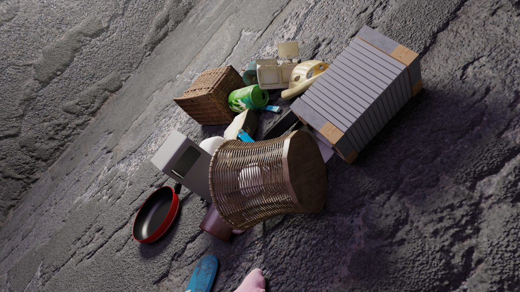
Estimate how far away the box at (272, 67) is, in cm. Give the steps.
Edge pixels: (279, 42), (278, 88)
Physical span: about 14.3 cm
Span in the image = sqrt((279 - 278)^2 + (88 - 42)^2) = 46 px
Focal length: about 370 px
Depth = focal length * physical span / span in the image = 370 * 14.3 / 46 = 115.0 cm
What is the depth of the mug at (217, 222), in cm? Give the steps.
Edge pixels: (210, 205), (242, 233)
Physical span: about 11.5 cm
Span in the image = sqrt((242 - 210)^2 + (233 - 205)^2) = 43 px
Depth = focal length * physical span / span in the image = 370 * 11.5 / 43 = 99.0 cm
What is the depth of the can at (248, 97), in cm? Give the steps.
Edge pixels: (228, 102), (268, 94)
Physical span: about 14.2 cm
Span in the image = sqrt((268 - 228)^2 + (102 - 94)^2) = 41 px
Depth = focal length * physical span / span in the image = 370 * 14.2 / 41 = 128.1 cm
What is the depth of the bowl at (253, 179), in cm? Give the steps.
Edge pixels: (253, 162), (253, 195)
Physical span: about 9.4 cm
Span in the image = 195 - 162 = 33 px
Depth = focal length * physical span / span in the image = 370 * 9.4 / 33 = 105.4 cm
